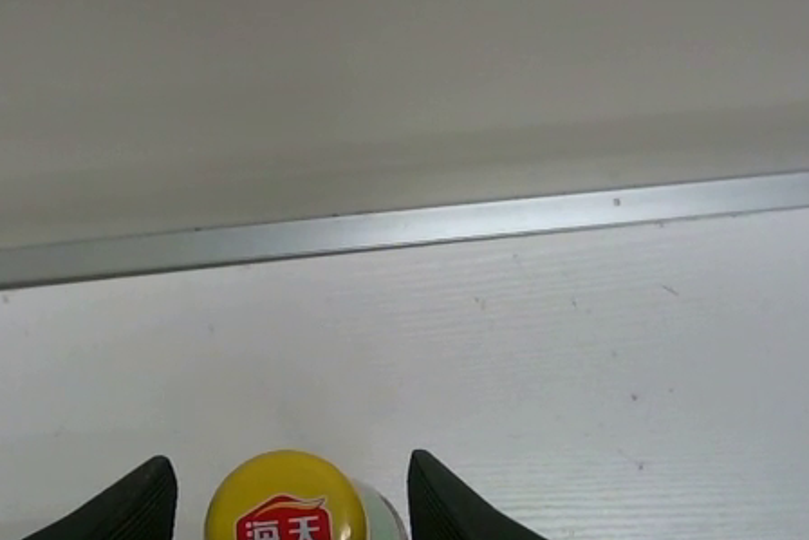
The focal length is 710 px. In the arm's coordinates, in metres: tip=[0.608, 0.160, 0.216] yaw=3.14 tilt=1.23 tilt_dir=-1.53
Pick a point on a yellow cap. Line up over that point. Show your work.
Yellow cap: pixel (284, 531)
Spot straight below the gripper: (289, 470)
Error right in the image ≈ 0.000 m
Error up in the image ≈ -0.014 m
Image right, in the arm's axes = (cos(yaw), sin(yaw)) = (cos(3.14), sin(3.14)) = (-1.000, 0.002)
Image up, in the arm's axes = (-sin(yaw), cos(yaw)) = (-0.002, -1.000)
Move = error right · image right + error up · image up = 0.000 · (-1.000, 0.002) + (-0.014) · (-0.002, -1.000) = (0.000, 0.014) m
Target = tip + move = (0.608, 0.160) + (0.000, 0.014) = (0.608, 0.174) m
Length of the move = √(0.000² + 0.014²) = 0.014 m
Already lined up (within 0.02 m)? 0.014 < 0.02, so yes
